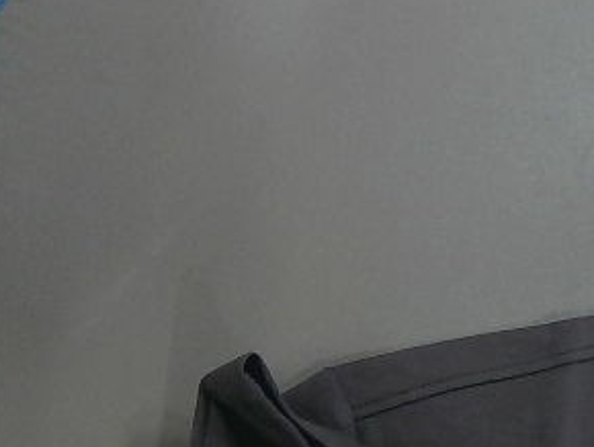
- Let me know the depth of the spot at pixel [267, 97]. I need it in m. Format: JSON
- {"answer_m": 0.326}
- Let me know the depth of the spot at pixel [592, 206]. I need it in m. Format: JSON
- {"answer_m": 0.338}
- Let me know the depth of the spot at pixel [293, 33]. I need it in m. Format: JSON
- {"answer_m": 0.336}
